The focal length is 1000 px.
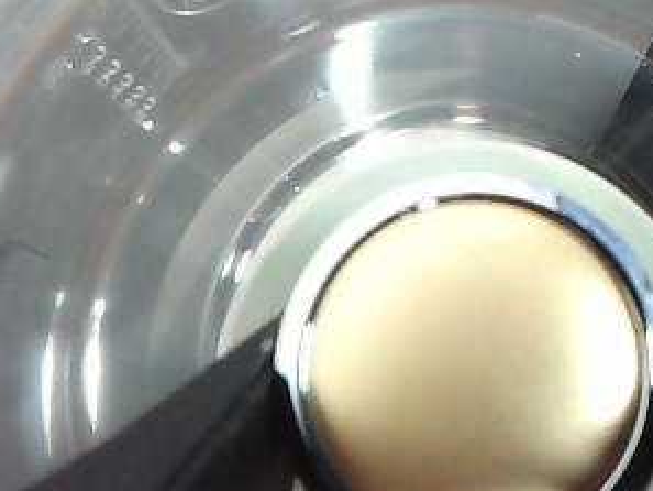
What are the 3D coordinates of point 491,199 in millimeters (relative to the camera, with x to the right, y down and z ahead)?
(18, -5, 109)

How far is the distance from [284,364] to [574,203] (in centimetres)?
3.7

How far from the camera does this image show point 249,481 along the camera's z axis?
110 millimetres

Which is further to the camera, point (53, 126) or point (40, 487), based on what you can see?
point (53, 126)

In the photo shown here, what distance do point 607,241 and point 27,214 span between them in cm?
10.4

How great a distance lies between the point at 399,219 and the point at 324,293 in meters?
0.01

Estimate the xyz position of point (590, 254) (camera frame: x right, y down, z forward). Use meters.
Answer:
(0.029, 0.001, 0.108)

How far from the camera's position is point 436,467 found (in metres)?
0.11

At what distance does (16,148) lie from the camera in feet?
0.57

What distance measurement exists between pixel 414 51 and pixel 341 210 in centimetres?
6.0

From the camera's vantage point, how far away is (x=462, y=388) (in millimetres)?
108

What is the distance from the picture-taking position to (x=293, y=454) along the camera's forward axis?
0.12 metres

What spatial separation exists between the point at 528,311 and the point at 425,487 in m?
0.02

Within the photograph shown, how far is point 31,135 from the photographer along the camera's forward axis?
0.566ft

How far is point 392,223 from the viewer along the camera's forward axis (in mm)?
110

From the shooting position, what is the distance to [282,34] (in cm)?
17.5

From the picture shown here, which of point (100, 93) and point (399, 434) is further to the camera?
point (100, 93)

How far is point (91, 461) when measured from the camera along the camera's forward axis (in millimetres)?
98

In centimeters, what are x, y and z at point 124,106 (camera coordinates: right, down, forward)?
(-3.4, -2.4, 17.6)

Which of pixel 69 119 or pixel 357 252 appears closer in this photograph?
pixel 357 252

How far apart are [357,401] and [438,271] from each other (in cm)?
1.6
